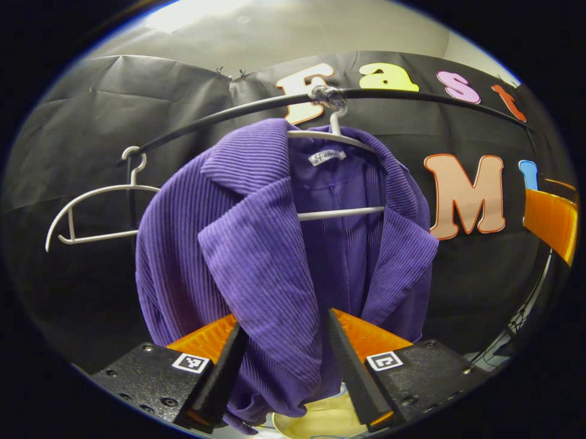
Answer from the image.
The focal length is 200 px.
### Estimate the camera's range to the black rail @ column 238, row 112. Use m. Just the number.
0.214

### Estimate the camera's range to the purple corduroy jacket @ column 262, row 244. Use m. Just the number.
0.103

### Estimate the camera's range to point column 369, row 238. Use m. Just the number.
0.208

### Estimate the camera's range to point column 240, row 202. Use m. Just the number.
0.107

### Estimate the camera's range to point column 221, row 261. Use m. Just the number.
0.099

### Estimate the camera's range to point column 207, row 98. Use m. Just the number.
0.633

